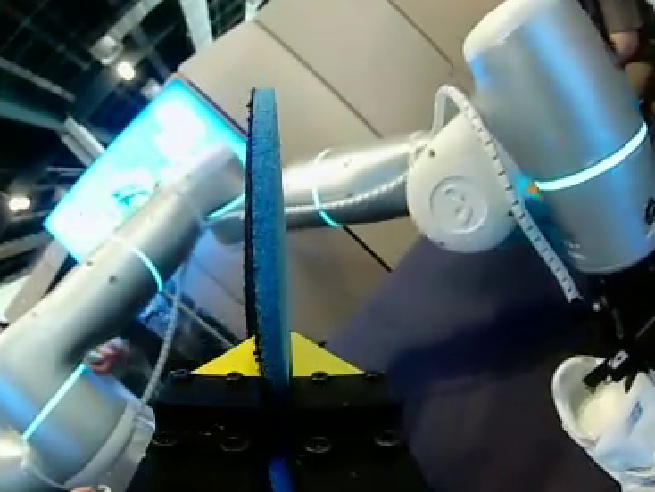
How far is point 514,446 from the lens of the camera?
0.41 m

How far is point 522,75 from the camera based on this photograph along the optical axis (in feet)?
0.58

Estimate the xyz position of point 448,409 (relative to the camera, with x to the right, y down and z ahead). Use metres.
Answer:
(0.201, 0.267, 0.549)

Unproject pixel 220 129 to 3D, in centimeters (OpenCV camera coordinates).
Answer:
(-52.8, -57.8, 174.9)

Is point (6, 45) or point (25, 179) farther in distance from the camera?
point (25, 179)

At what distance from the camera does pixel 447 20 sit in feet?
7.14

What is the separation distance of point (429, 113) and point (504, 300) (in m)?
2.02

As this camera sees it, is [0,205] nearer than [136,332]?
No

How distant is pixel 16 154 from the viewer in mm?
4817

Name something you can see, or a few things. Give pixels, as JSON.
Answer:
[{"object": "insole", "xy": [263, 223]}]

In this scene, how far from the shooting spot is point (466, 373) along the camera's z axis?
22.66 inches

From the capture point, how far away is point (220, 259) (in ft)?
7.18

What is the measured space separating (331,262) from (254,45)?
136.0 cm

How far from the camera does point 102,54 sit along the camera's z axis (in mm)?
4655

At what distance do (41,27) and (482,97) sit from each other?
236.06 inches

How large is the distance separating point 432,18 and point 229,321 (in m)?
2.44

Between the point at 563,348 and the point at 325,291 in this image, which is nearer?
the point at 563,348

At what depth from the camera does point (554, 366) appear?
17.55 inches
